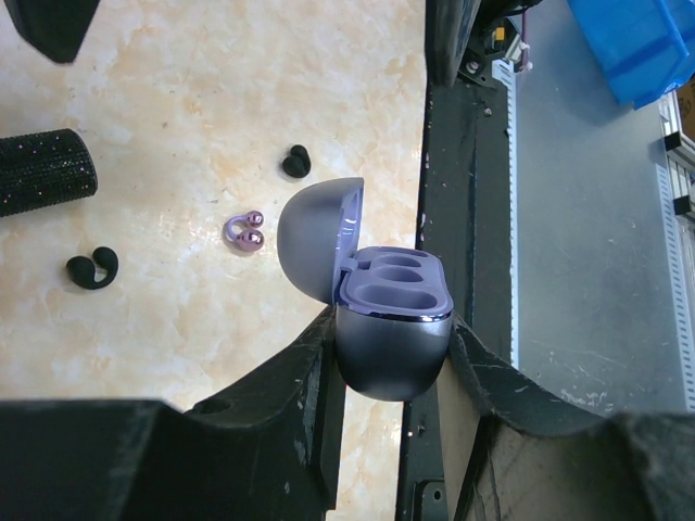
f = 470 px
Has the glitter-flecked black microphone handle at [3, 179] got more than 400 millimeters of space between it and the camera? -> no
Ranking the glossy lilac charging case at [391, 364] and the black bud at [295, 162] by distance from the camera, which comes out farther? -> the black bud
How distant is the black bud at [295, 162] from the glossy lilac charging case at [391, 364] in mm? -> 289 millimeters
